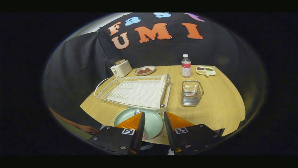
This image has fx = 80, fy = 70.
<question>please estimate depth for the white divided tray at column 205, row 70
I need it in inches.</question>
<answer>Looking through the camera, the white divided tray at column 205, row 70 is about 17.0 inches away.</answer>
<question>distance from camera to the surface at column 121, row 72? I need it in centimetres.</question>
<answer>Measured from the camera, the surface at column 121, row 72 is 68.1 centimetres away.</answer>
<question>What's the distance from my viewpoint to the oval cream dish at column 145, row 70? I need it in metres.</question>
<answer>Measured from the camera, the oval cream dish at column 145, row 70 is 0.686 metres away.</answer>
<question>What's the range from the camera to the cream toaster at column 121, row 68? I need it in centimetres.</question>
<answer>The z-distance from the camera to the cream toaster at column 121, row 68 is 66.8 centimetres.</answer>
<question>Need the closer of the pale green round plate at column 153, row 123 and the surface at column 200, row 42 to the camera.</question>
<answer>Of the pale green round plate at column 153, row 123 and the surface at column 200, row 42, the shallower in depth is the pale green round plate at column 153, row 123.</answer>
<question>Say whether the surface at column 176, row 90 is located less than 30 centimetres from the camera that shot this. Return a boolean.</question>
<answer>false</answer>
